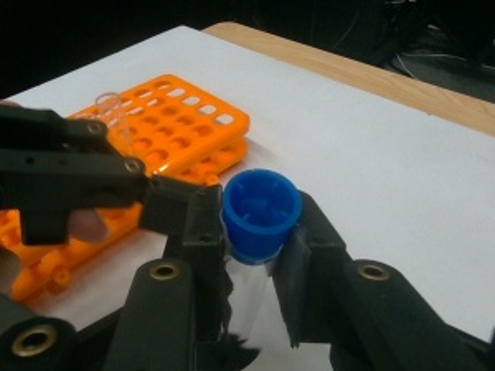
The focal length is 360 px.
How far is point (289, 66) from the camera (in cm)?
45.5
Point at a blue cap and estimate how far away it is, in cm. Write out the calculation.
Position in the image: (263, 206)
Edge pixels: (262, 170), (262, 261)
Size in pixels = 261 − 170 = 91 px
Physical size ≈ 2.3 cm
Depth = focal length × physical size ÷ size in pixels = 360 × 2.3 ÷ 91 = 9.1 cm
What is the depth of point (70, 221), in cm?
16.4
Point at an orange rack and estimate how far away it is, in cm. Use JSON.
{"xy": [187, 127], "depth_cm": 29.5}
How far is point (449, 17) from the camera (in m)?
1.604
